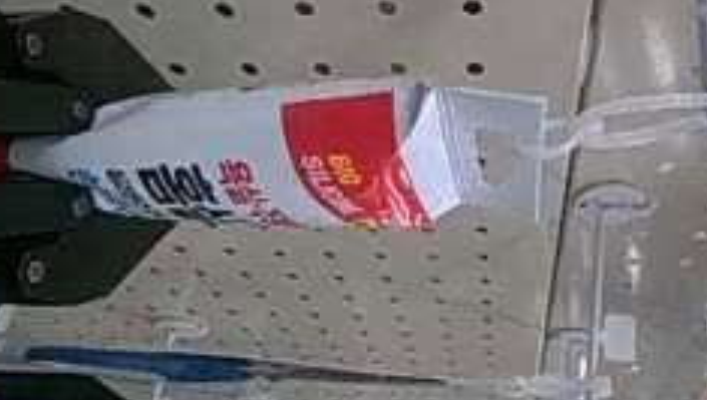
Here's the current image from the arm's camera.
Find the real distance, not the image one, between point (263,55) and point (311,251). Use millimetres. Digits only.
151
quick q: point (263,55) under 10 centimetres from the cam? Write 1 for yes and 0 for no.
0
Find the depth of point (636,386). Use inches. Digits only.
19.9
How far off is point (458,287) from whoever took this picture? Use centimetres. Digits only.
39.1
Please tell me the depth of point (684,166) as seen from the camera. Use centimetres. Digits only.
26.3
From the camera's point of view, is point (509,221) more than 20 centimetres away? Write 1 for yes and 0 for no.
1
